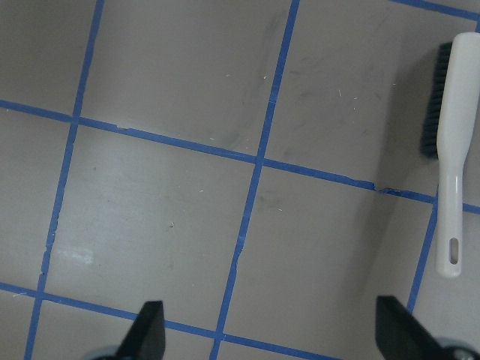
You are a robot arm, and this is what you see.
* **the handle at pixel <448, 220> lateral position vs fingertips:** 8 in right
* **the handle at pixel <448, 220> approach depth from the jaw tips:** 9 in
